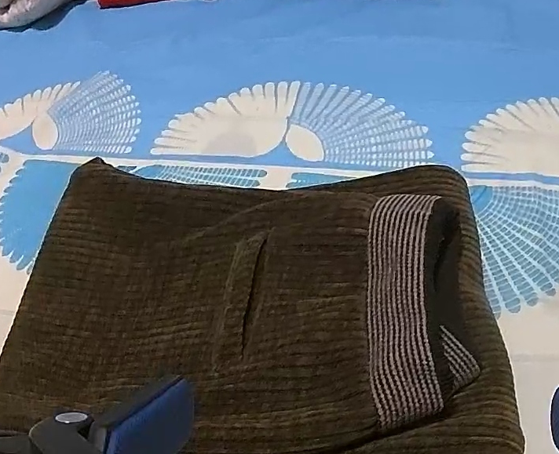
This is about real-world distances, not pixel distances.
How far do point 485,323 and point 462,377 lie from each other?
0.132 ft

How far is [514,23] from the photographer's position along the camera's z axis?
2.330ft

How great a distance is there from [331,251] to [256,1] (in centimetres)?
60.0

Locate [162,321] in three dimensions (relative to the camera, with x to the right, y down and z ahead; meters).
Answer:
(-0.074, 0.058, 0.358)

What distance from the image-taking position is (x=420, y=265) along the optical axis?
32.1 cm

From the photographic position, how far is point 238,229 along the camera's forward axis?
39.0cm

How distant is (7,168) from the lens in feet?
1.94

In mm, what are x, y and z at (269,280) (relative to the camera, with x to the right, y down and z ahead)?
(-6, 32, 353)

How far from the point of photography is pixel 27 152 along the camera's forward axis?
1.984 ft

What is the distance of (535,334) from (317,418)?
175mm

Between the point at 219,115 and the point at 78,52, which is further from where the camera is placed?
the point at 78,52

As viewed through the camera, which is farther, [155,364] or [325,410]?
[155,364]

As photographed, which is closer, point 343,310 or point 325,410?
point 325,410

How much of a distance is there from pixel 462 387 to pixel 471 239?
0.12 m

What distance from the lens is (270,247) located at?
1.214 feet

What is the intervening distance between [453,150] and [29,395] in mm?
405

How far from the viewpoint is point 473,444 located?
265 mm

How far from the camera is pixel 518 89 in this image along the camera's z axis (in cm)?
58.4

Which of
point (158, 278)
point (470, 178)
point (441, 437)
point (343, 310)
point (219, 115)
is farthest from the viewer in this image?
point (219, 115)

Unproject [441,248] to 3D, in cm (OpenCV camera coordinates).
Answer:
(9.5, 1.3, 33.7)

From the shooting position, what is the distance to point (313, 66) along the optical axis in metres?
0.67

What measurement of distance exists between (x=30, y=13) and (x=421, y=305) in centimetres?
86.4

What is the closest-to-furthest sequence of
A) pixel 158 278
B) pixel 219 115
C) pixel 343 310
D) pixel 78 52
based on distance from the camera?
pixel 343 310 < pixel 158 278 < pixel 219 115 < pixel 78 52
